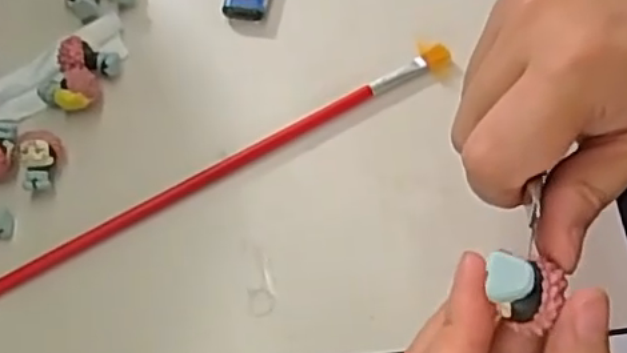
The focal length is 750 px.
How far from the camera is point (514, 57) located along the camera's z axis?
20.6 cm

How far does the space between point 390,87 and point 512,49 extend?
16.1 centimetres

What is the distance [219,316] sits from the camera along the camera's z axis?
12.74 inches

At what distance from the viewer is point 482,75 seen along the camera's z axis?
0.716 feet

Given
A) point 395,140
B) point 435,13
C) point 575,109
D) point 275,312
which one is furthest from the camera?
point 435,13

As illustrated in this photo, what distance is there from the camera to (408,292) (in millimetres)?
319

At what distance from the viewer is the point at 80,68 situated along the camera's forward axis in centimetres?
37.0

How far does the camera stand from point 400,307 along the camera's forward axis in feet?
1.039

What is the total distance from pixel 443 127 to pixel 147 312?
16.1 cm

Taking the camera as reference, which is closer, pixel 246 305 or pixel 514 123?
pixel 514 123

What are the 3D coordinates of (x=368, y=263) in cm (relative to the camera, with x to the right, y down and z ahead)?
(2.4, 3.8, 32.9)

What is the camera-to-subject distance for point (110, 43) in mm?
390

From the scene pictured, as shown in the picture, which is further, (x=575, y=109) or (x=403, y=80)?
(x=403, y=80)

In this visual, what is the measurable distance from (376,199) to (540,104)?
0.518 ft

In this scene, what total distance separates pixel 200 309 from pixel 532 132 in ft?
0.601

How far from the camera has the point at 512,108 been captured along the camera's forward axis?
195mm

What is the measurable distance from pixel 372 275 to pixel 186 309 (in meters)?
0.083

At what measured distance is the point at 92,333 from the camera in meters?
0.324

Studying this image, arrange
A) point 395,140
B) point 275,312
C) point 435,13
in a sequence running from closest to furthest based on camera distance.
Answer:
point 275,312 → point 395,140 → point 435,13

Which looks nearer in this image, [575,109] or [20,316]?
[575,109]

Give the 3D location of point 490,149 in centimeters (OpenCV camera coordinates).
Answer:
(4.7, -0.7, 19.6)

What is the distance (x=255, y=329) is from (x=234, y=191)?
0.067m

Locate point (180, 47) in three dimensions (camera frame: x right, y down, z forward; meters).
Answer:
(-0.070, -0.068, 0.395)
